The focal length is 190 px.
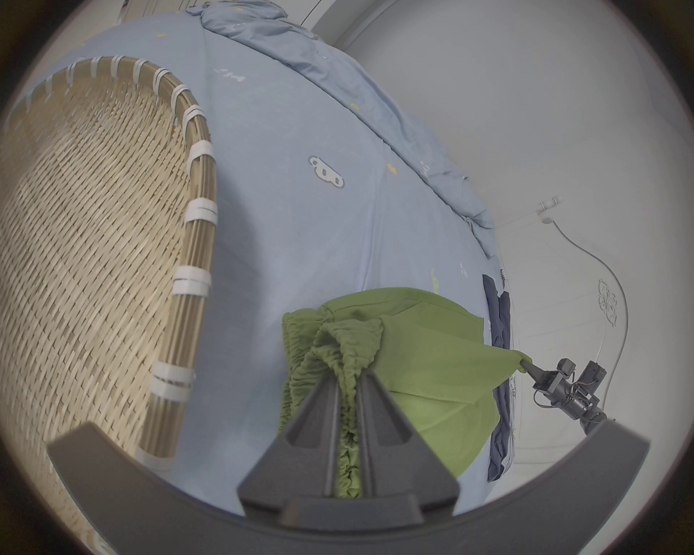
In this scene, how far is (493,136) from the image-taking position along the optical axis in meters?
0.930

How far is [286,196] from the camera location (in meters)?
0.159

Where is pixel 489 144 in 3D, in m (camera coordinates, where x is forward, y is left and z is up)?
(1.000, -1.065, 0.998)

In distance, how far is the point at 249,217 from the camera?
13.1 centimetres

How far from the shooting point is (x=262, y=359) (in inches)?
4.30

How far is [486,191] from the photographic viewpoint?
4.111 ft

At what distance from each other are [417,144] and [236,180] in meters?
0.494

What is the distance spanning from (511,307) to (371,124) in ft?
3.551

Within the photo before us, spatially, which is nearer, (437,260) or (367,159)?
(367,159)

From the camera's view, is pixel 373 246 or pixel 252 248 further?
pixel 373 246

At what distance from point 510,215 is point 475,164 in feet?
1.701

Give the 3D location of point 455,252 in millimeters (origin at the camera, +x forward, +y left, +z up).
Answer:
(429, -273, 64)

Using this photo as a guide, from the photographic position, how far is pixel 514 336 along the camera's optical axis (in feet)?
2.406

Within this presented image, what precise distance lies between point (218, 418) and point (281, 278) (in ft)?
0.340

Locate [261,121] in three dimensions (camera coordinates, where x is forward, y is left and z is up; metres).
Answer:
(0.165, 0.099, 0.179)

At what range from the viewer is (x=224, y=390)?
88mm

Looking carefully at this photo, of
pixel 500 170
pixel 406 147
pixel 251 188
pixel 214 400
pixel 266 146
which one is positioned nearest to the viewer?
pixel 214 400

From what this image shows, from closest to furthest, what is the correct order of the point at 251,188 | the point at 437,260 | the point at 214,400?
the point at 214,400, the point at 251,188, the point at 437,260

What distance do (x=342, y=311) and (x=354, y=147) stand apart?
0.889 feet

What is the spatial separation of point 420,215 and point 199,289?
1.229 feet

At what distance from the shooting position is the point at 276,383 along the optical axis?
10.9cm

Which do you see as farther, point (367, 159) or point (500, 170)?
point (500, 170)

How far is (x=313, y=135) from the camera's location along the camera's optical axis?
0.705 feet
